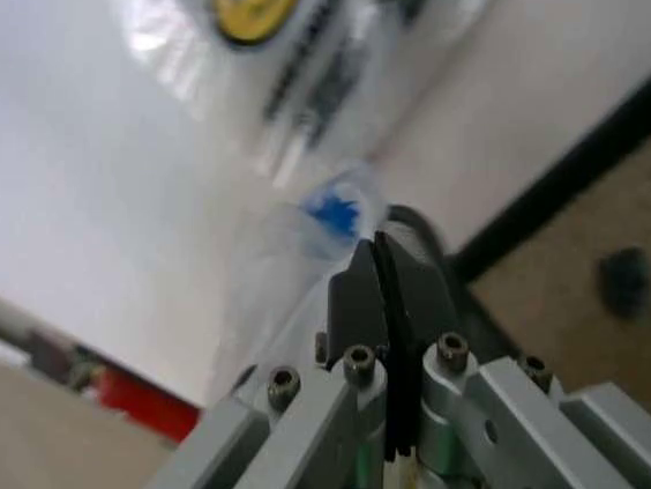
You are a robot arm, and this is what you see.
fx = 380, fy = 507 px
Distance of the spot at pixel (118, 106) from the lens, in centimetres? 50.3 cm
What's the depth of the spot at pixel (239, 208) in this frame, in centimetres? 56.0 cm
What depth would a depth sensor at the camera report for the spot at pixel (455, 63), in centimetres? 39.1 cm
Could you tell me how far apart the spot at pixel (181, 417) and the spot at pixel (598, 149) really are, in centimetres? 98.6 cm
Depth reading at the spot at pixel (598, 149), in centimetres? 41.4 cm
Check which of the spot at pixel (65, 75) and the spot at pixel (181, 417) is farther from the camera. the spot at pixel (181, 417)
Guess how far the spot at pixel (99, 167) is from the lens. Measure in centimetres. 56.5 cm
